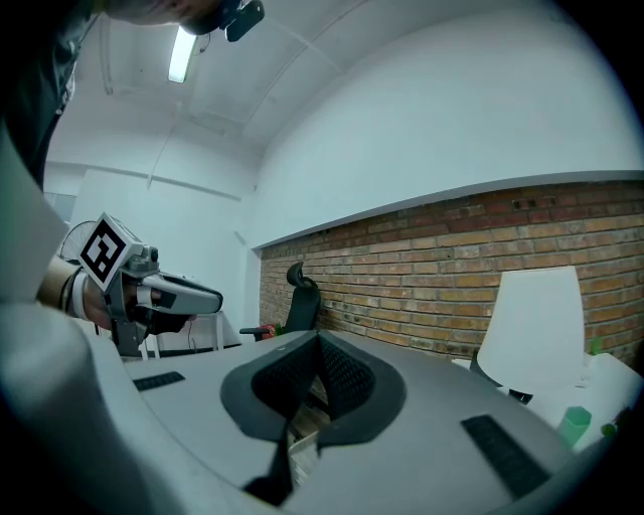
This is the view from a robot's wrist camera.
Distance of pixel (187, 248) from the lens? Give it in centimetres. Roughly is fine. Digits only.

149

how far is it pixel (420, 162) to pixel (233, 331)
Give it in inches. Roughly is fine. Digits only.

96

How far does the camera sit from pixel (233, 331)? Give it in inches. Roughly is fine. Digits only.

69

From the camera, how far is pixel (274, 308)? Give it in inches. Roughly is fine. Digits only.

63

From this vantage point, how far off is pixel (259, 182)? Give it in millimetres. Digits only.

2066

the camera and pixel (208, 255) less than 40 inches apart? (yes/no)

No.

